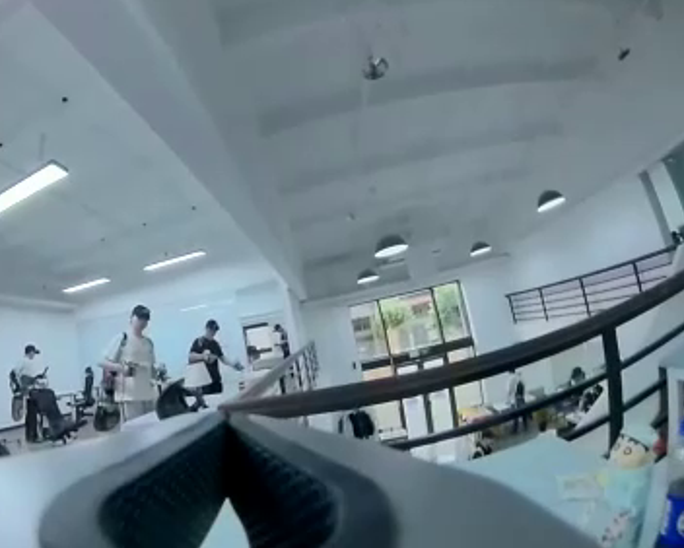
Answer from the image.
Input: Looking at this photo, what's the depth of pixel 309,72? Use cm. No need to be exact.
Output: 271 cm.
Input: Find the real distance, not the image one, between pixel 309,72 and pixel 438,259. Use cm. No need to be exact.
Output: 556 cm.
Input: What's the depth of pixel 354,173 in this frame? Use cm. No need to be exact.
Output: 494 cm.
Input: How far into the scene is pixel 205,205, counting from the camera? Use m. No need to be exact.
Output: 4.47 m.
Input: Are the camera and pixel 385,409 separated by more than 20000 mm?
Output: No.
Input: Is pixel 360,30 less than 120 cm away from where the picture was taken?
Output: No.
